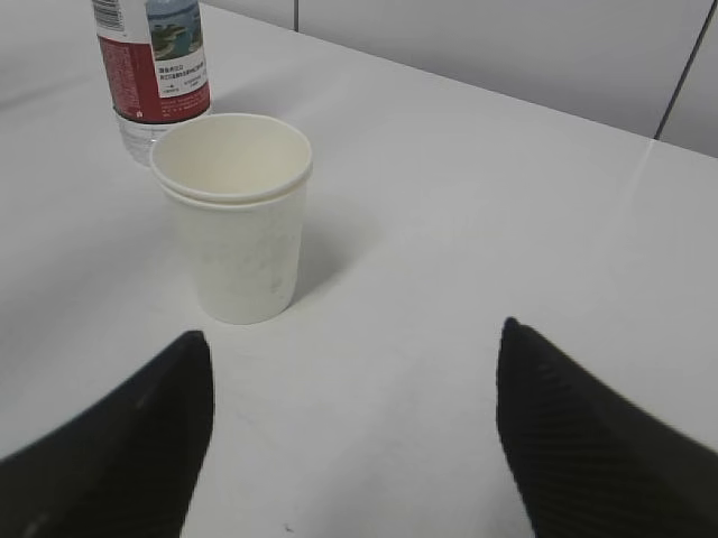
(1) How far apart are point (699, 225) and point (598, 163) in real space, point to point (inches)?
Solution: 3.6 in
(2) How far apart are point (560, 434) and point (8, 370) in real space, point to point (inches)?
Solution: 10.4 in
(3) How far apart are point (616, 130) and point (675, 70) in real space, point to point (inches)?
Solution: 2.9 in
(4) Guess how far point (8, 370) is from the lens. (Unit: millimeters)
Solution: Depth: 261 mm.
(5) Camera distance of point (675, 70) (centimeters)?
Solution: Around 49.4 cm.
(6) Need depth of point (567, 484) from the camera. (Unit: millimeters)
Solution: Estimated at 89 mm.
